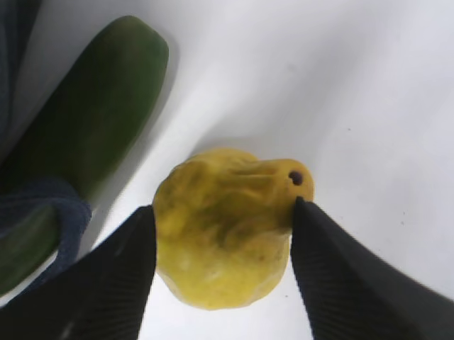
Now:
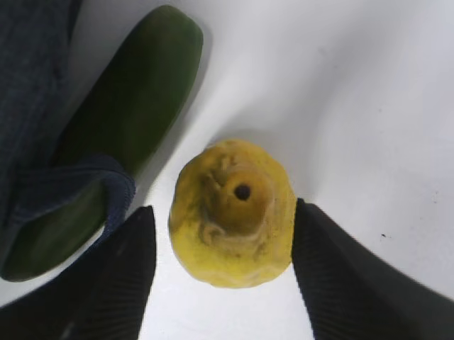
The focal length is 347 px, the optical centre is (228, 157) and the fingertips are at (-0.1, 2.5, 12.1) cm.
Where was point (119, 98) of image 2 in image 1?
[76, 112]
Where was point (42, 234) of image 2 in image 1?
out of view
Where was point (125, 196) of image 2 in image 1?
[80, 220]
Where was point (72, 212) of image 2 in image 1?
[20, 237]
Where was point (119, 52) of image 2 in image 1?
[77, 64]
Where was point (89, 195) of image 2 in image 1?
[40, 217]
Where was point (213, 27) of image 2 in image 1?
[179, 39]
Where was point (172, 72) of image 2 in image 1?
[134, 86]
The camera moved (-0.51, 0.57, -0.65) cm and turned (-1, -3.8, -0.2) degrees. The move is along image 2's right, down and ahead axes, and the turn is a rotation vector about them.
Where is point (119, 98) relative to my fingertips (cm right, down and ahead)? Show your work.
In image 1: (76, 112)
Lens distortion: small
With the camera's turn undone = (76, 112) rotated by (1, 3.8, 0.2) degrees = (103, 107)
Parallax in x = 103 - 119 = -16 px
Pixels from centre = 103 - 228 = -125 px
Depth = (focal length * move right - pixels from centre * move ahead) / parallax = (347 * (-0.51) - (-125) * (-0.65)) / (-16) = (-176.97 - 81.25) / (-16) = -258.22 / (-16) = 16.1 cm
Right of the camera = (x - centre x) * depth / focal length = (119 - 228) * 16.1 / 347 = -5.1 cm
Down from the camera = (y - centre y) * depth / focal length = (98 - 157) * 16.1 / 347 = -2.7 cm
Offset = (right, down, depth) - fingertips = (-5.1, -2.7, 16.1) - (-0.1, 2.5, 12.1) = (-5.0, -5.2, 4.0) cm
Would the fingertips close on that exact spot? no
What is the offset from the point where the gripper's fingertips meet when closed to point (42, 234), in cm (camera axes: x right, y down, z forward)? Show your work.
In image 1: out of view, so can't triangulate
Depth by eye ≈ 16.8 cm
Right of the camera = (x - centre x) * depth / focal length = (42 - 228) * 16.8 / 347 = -9.0 cm
Down from the camera = (y - centre y) * depth / focal length = (234 - 157) * 16.8 / 347 = 3.7 cm
Offset = (right, down, depth) - fingertips = (-9.0, 3.7, 16.8) - (-0.1, 2.5, 12.1) = (-8.9, 1.2, 4.7) cm
Would the fingertips close on that exact spot? no
